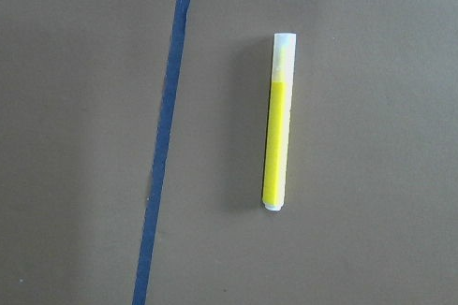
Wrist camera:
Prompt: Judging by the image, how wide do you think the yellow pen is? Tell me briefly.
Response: Maybe 1.6 cm.

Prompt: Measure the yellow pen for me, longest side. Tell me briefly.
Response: 13.4 cm end to end.

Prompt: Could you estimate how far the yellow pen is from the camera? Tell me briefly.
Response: About 32.3 cm.

